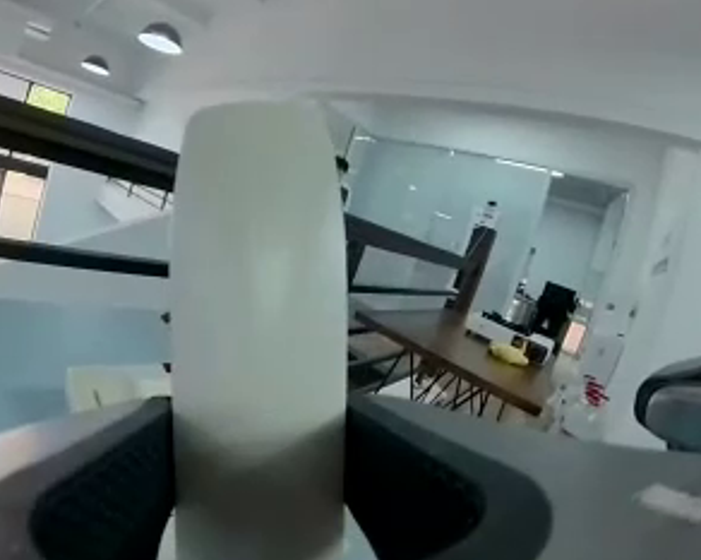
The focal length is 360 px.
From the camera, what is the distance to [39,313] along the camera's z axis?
1.233 feet

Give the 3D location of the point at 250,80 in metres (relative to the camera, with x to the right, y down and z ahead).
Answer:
(-1.135, -2.427, 3.860)

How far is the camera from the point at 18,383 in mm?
263

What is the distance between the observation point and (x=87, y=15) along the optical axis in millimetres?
3807

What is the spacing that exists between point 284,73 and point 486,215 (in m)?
2.68

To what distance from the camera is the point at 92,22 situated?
3992mm

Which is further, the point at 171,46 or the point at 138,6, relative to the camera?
the point at 138,6

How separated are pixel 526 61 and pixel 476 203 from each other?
2088mm

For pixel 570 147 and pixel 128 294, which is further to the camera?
pixel 570 147

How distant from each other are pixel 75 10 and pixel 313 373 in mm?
6904

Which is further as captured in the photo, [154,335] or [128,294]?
[128,294]

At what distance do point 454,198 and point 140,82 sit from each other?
229.08 inches

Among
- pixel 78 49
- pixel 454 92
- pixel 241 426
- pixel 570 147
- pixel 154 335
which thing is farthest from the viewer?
pixel 78 49

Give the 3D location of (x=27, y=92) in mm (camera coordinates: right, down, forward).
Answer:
(-5331, -3064, 3990)

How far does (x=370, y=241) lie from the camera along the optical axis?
1.25 m

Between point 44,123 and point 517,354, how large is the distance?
55.83 inches

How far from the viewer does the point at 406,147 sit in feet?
15.62

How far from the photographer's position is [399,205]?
4.80 m

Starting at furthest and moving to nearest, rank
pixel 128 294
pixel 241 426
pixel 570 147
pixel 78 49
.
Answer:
pixel 78 49, pixel 570 147, pixel 128 294, pixel 241 426

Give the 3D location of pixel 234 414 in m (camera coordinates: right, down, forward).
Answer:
(-0.024, 0.030, 0.076)

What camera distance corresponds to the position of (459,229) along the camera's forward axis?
14.510 ft

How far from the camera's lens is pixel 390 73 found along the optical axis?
9.615ft

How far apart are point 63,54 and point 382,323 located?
6.54 meters
